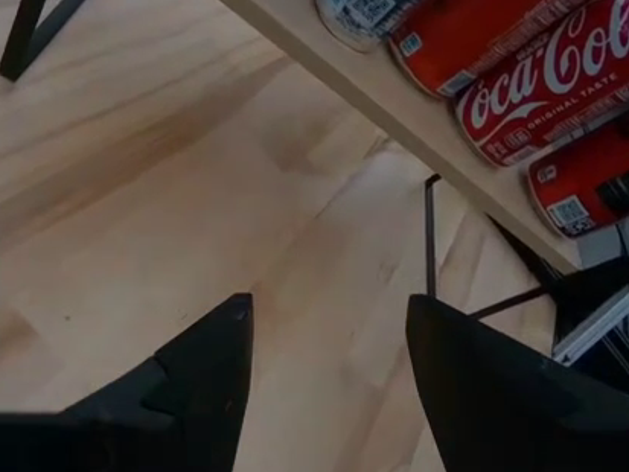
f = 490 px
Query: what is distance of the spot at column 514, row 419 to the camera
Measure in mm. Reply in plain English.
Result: 67 millimetres from the camera.
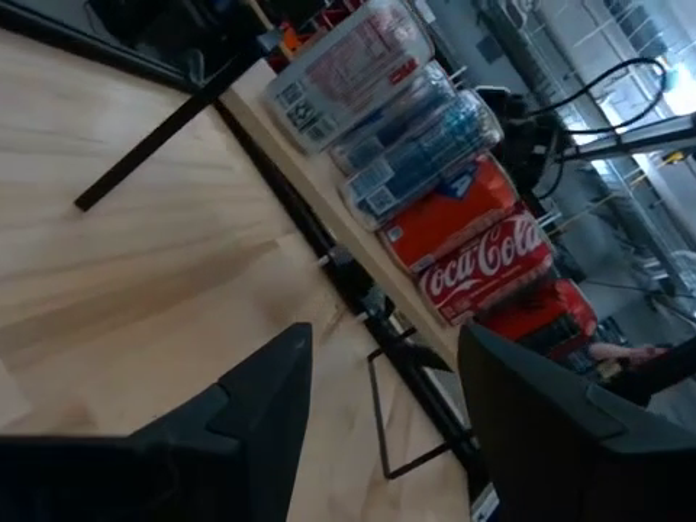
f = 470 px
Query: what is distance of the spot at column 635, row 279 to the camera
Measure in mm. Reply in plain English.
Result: 4030 millimetres from the camera.
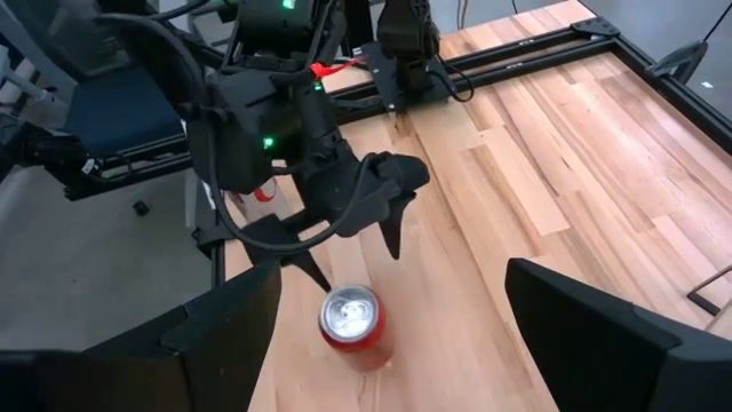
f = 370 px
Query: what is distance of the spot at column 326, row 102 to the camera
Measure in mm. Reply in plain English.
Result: 320 millimetres from the camera.
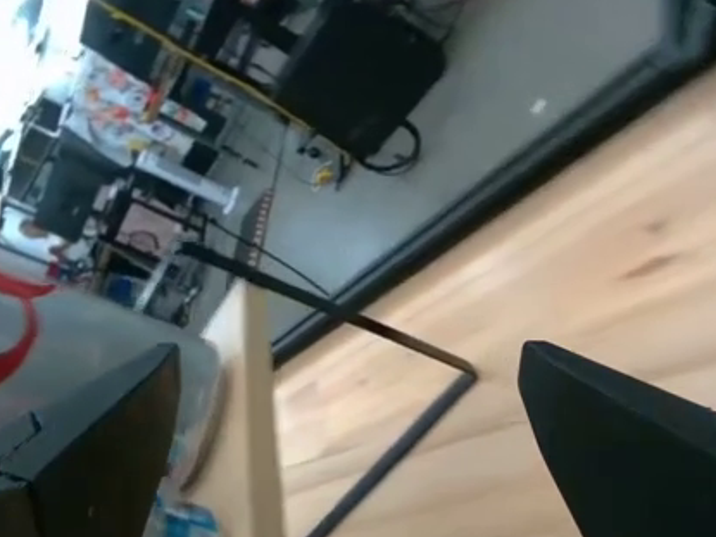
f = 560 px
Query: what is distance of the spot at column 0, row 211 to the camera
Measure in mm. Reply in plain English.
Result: 4202 millimetres from the camera.
